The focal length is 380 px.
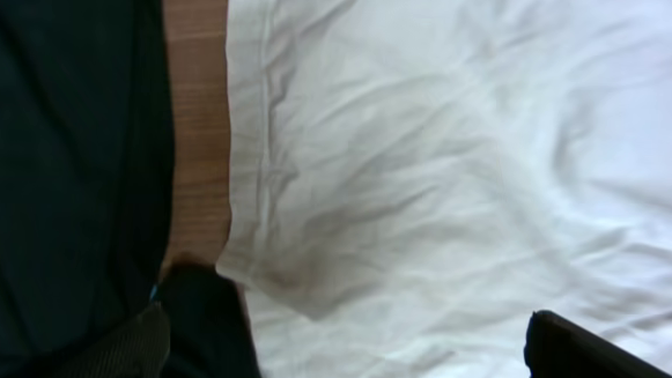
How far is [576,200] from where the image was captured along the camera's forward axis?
0.937ft

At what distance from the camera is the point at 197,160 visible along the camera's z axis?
28.0 centimetres

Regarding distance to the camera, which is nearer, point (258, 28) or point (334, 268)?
point (258, 28)

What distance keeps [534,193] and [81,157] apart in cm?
32.6

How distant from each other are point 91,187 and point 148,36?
0.109 meters

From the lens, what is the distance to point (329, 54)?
265mm

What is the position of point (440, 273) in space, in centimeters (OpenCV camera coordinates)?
(8.3, 6.8, 29.7)

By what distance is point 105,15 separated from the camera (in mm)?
243

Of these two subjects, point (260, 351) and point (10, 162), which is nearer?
point (10, 162)

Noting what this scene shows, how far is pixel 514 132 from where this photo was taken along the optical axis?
275 millimetres

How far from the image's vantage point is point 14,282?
0.253 m

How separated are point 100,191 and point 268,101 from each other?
13.1 cm

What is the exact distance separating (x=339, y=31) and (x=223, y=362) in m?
0.262

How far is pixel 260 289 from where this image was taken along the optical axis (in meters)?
0.299

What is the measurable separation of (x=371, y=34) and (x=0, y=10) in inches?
9.08

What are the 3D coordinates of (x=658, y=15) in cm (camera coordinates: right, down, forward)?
(23.1, -12.4, 25.8)

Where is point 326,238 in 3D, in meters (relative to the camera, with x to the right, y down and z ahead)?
(-0.007, 0.038, 0.291)

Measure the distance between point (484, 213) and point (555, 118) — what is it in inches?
3.47

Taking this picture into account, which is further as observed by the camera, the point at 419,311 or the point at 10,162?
the point at 419,311

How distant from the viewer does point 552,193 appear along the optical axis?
0.933 ft

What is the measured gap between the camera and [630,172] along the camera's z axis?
0.281 meters
